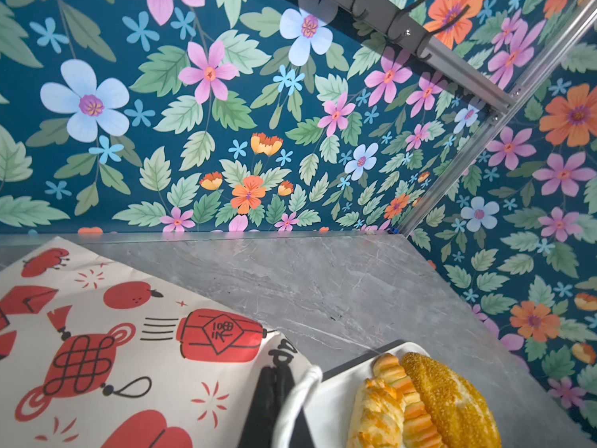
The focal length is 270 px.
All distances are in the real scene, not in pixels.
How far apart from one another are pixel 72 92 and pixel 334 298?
489 mm

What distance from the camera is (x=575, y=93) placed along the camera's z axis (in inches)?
24.68

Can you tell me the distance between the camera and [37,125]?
0.290 m

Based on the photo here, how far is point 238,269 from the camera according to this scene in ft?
1.515

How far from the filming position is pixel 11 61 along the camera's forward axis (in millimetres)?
249

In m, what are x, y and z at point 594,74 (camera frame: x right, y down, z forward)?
(0.607, -0.287, 0.606)

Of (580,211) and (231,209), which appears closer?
(231,209)

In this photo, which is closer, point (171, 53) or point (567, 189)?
point (171, 53)

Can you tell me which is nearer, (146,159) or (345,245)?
(146,159)

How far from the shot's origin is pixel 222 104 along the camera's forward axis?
38.5cm

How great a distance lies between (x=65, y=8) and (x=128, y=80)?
7.5 centimetres

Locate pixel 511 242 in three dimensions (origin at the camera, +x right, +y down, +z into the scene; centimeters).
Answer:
(53.4, 4.5, 71.6)

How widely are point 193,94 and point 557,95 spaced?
785 millimetres

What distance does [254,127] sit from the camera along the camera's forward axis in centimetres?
43.3

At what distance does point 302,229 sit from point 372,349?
30.0cm

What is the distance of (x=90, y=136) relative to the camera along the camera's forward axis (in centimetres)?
32.4

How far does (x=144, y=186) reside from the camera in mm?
401

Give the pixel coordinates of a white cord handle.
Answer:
(297, 392)
